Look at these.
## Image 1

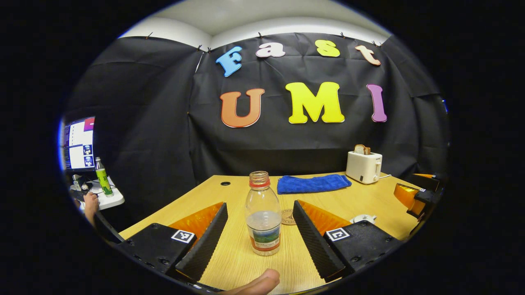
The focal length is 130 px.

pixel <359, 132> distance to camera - 596 mm
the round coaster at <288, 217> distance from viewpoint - 294 mm
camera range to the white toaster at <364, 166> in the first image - 448 mm
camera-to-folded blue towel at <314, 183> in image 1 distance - 490 mm
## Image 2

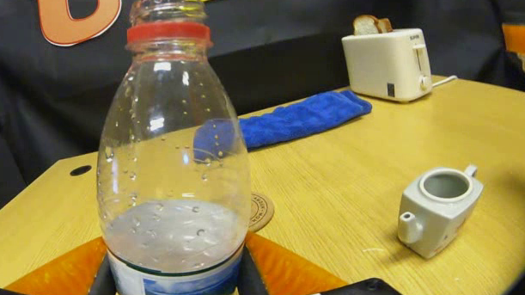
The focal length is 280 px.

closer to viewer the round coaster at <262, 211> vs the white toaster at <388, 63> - the round coaster
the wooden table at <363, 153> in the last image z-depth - 347 mm
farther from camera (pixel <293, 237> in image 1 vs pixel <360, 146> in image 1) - pixel <360, 146> in image 1
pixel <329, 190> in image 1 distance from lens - 447 mm
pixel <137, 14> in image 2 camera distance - 82 mm
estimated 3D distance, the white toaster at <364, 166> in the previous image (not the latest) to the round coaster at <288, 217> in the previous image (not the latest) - 436 mm
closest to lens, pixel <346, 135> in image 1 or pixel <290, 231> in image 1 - pixel <290, 231> in image 1
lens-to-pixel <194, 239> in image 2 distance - 91 mm
